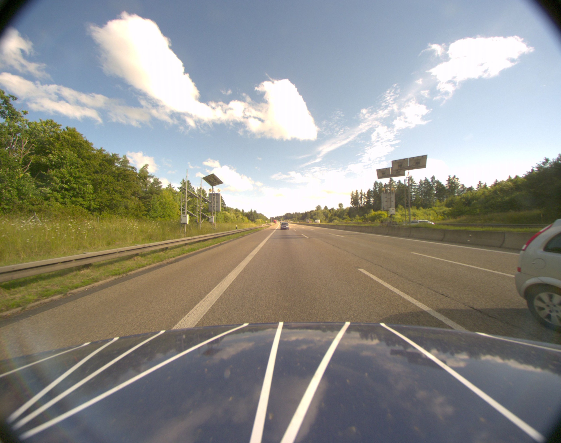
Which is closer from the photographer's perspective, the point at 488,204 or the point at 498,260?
the point at 498,260

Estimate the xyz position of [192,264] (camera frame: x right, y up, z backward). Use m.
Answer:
(-3.71, -1.71, -8.18)

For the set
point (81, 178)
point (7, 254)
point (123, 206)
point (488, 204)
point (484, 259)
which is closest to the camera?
point (484, 259)

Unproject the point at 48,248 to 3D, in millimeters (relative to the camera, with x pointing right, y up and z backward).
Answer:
(-9112, -962, -7693)

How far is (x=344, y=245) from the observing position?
42.7 feet

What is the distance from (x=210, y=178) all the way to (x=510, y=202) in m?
53.2

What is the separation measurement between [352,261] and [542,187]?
33.8 m

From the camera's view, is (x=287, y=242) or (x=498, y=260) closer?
(x=498, y=260)

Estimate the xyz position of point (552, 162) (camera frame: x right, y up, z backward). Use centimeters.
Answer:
(3512, 795, -2555)

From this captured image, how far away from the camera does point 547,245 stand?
2665 mm

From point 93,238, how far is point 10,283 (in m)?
7.20

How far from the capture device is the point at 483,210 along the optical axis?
41.4 meters

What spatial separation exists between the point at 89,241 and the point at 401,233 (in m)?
22.1

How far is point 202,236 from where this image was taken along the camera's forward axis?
49.1ft

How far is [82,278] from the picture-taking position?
5584mm

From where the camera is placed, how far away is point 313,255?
9536 mm

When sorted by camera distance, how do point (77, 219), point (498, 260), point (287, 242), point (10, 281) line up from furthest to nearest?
point (77, 219), point (287, 242), point (10, 281), point (498, 260)

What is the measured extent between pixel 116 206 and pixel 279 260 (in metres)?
51.0

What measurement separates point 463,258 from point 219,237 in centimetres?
1654

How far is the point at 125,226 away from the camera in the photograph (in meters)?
12.7

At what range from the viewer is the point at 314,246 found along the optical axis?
12.7 metres

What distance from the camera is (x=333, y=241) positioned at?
15731mm

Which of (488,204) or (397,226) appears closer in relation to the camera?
(397,226)
